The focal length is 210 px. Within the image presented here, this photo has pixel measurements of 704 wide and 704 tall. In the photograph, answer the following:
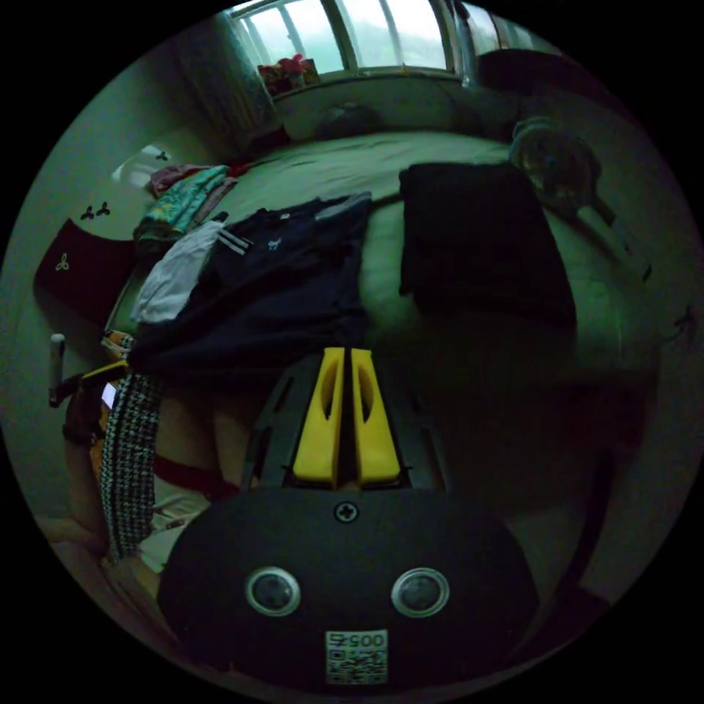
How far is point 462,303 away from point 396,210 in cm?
31.5

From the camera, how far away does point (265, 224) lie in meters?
0.469

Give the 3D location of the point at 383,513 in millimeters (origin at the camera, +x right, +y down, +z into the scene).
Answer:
(8, 41, 45)

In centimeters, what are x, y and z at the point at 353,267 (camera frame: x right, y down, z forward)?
(-0.2, -15.6, 33.1)

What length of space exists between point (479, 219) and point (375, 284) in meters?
0.196

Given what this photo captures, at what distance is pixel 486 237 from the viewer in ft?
0.718

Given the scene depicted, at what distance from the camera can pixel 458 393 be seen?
24.9cm

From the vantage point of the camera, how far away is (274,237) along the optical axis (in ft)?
1.417

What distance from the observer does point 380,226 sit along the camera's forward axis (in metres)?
0.388

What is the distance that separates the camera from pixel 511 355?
0.232 m

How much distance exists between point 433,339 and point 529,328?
0.480 ft

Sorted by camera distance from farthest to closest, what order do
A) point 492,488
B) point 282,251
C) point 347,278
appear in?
point 282,251 → point 347,278 → point 492,488

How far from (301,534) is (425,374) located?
25.7 cm

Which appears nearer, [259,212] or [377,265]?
[377,265]

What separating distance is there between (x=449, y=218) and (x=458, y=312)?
0.466 ft

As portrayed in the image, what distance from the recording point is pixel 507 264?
20.8 cm

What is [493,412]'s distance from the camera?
0.228 meters

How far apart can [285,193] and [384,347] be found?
2.192 feet

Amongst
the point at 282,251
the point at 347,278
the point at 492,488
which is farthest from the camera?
the point at 282,251

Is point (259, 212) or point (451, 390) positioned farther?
point (259, 212)

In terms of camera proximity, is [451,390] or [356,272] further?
[356,272]

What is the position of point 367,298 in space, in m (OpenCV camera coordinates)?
(0.022, -0.098, 0.327)

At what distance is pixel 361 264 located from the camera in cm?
35.8
